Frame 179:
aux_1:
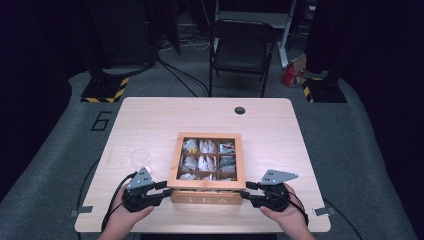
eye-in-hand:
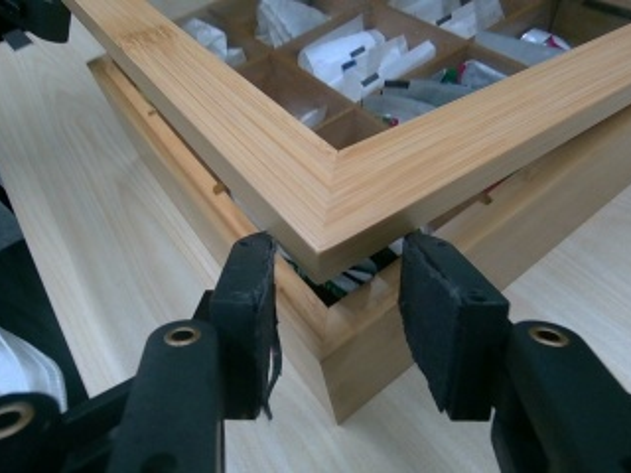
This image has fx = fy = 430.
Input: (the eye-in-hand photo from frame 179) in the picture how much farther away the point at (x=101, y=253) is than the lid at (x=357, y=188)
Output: 156 mm
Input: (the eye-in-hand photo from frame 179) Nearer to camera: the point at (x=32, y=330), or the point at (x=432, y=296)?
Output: The point at (x=432, y=296)
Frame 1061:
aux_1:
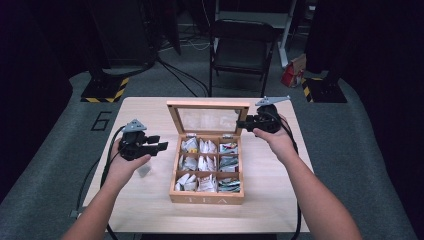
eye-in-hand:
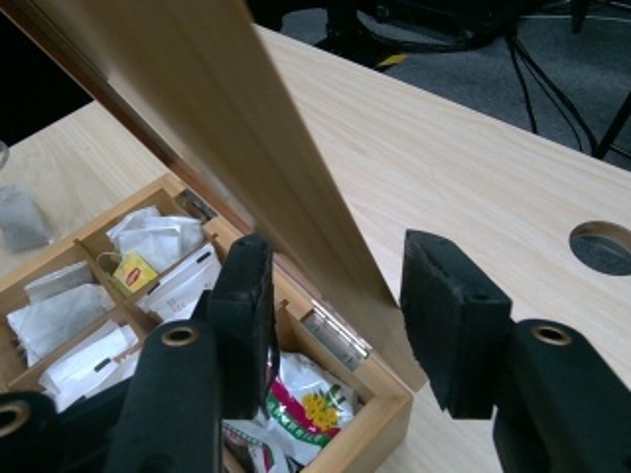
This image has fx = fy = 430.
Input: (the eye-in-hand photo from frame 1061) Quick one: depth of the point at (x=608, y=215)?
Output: 337 mm
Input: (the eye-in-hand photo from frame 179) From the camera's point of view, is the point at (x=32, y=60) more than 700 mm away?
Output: Nope
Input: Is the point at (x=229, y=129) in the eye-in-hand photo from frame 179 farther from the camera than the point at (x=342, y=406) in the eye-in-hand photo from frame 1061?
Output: Nope
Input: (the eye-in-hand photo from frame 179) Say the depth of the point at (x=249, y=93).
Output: 132 mm
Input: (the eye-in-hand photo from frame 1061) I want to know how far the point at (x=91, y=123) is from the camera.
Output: 506 mm
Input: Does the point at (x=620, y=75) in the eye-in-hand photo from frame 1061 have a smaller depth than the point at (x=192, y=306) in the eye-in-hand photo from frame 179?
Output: Nope
